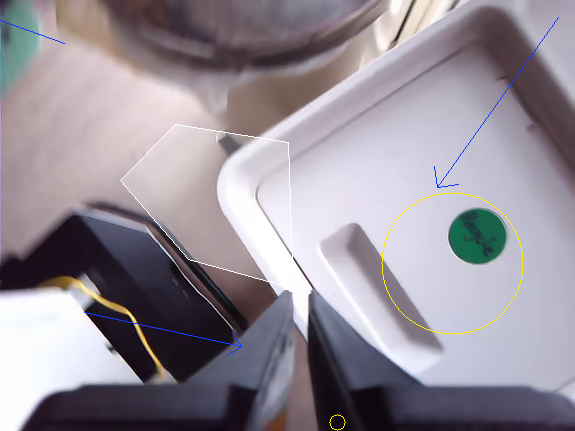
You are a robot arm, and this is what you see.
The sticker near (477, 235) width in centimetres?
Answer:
3.5 centimetres.
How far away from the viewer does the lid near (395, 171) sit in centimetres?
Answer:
25.9 centimetres.
